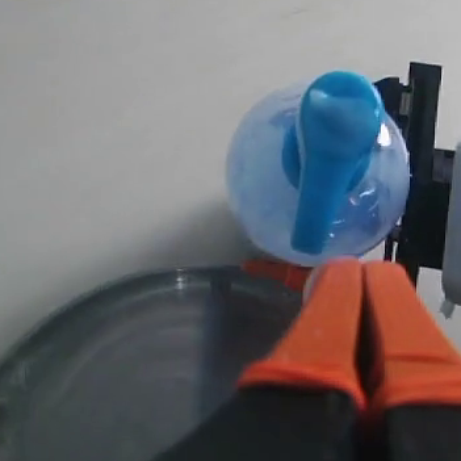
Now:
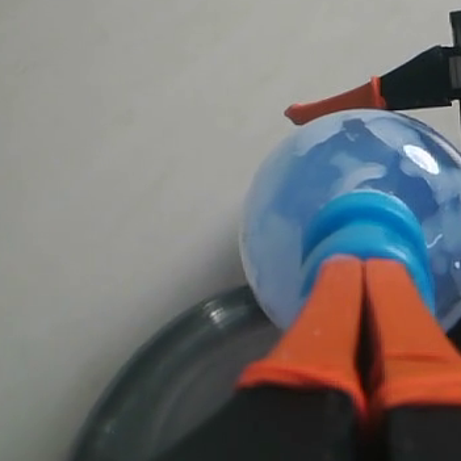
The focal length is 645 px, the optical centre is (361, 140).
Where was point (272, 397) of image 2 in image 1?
on the gripper
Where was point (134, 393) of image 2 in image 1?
[65, 327]
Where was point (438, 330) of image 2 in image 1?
on the gripper
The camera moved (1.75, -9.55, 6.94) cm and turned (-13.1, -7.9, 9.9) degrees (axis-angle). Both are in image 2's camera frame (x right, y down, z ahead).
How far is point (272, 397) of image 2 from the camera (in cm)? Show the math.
Same point in image 1: it moves with the camera, so can't triangulate
Depth ~ 7.3 cm
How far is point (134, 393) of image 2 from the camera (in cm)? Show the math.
Same point in image 1: (65, 327)
Lens distortion: small
With the camera's turn undone = (65, 327) rotated by (13.1, 7.9, -9.9) degrees = (198, 206)
Parallax in y = 206 - 393 = -187 px
Pixels from centre = 206 - 140 = 66 px
Depth = (focal length * move down - pixels from centre * move ahead) / parallax = (645 * (-9.55) - 66 * 6.94) / (-187) = (-6159.75 - 458.04) / (-187) = -6617.79 / (-187) = 35.4 cm
